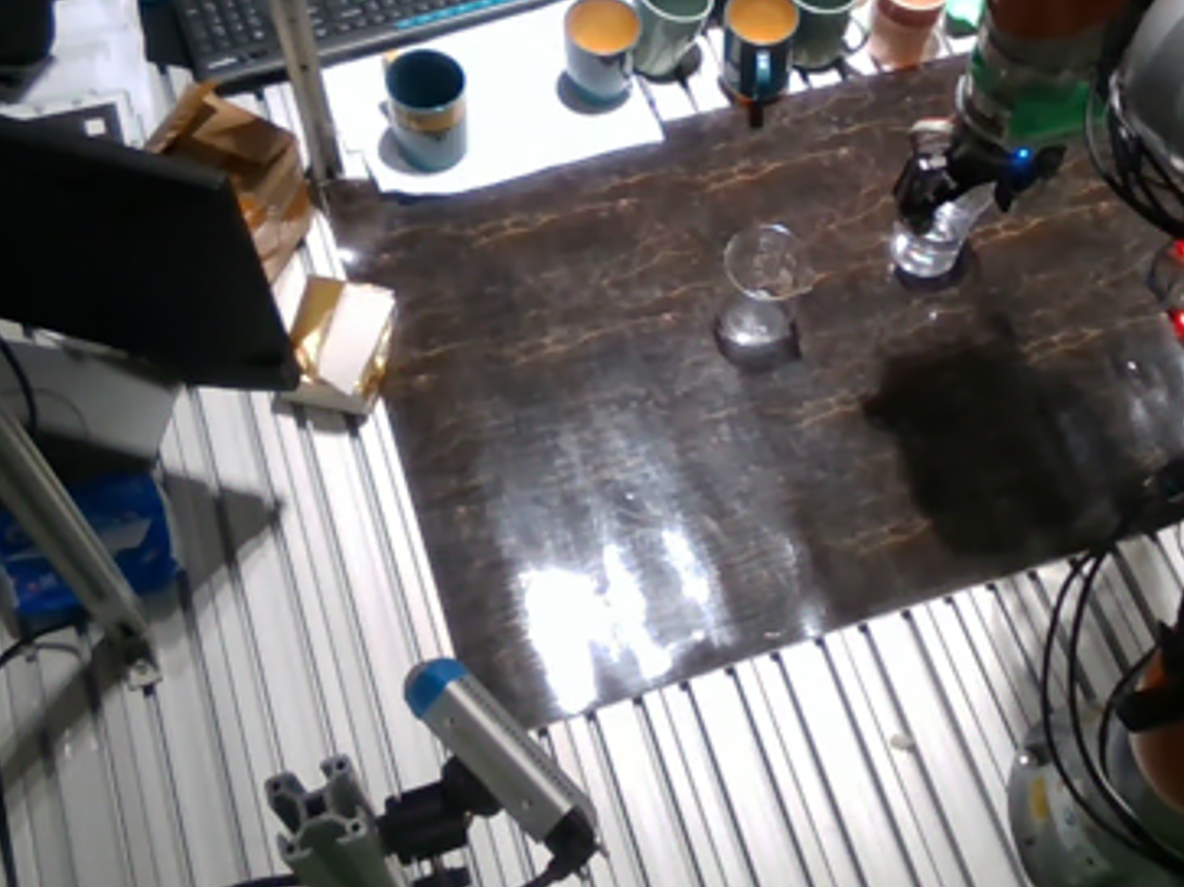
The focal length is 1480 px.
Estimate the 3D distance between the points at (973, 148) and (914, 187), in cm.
6.4
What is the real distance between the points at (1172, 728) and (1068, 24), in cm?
48.1
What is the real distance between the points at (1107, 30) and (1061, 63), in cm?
4.6
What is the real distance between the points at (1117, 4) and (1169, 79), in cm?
15.4
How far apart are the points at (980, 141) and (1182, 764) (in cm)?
51.2
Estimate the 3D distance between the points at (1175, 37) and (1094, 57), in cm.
21.2
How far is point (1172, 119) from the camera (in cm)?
86.8
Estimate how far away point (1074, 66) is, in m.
1.082
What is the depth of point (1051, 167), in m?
1.298
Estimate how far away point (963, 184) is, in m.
1.257
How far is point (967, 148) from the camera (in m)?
1.215
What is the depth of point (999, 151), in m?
1.197
